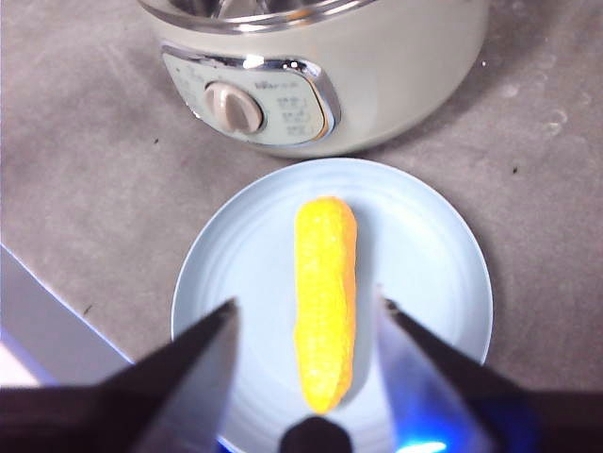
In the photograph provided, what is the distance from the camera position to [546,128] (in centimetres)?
30.5

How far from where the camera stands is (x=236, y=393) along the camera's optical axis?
0.878ft

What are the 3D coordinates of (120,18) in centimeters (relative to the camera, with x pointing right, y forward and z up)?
(-21.6, 48.9, 23.7)

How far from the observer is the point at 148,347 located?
30.2cm

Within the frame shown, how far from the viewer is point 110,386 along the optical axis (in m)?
0.08

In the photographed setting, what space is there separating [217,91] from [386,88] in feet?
0.35

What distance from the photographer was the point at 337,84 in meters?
0.25

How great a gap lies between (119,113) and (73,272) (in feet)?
0.54

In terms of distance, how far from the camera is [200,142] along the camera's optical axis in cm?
37.8

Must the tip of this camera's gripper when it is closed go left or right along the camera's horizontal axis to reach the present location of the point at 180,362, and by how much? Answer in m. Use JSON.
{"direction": "left", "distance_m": 0.026}

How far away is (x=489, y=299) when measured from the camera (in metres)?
0.24

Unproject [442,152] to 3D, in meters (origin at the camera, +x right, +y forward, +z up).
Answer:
(0.099, 0.317, 0.054)

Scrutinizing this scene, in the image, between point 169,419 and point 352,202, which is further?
point 352,202

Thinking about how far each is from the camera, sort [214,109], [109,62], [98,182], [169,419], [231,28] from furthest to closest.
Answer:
[109,62] > [98,182] > [214,109] > [231,28] > [169,419]

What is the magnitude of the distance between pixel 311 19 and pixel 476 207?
0.538 ft

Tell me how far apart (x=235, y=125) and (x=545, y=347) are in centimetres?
23.4

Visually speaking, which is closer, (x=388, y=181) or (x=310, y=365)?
(x=310, y=365)

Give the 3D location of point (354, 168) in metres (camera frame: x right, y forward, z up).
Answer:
(0.033, 0.305, 0.041)

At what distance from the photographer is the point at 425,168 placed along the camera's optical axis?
0.31m

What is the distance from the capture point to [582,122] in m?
0.30

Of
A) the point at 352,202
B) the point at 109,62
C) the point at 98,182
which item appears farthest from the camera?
the point at 109,62

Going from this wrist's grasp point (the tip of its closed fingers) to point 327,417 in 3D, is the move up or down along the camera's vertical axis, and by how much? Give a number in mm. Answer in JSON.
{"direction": "down", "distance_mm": 88}

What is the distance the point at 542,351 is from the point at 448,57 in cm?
18.7

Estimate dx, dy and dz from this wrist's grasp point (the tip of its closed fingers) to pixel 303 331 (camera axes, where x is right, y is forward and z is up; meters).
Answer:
(-0.003, 0.116, -0.037)

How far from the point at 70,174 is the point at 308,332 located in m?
0.29

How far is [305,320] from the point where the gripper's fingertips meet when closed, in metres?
0.12

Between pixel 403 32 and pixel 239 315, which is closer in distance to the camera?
pixel 403 32
